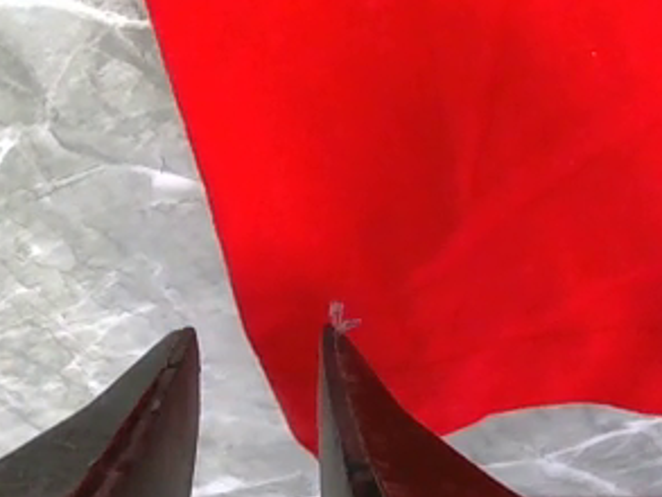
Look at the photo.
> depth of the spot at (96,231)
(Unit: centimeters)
16.4 cm
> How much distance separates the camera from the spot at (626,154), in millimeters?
157 mm
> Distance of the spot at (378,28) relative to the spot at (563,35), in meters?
0.029 m
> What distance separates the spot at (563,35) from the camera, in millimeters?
142 mm
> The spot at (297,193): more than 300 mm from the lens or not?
no
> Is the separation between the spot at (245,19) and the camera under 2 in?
no
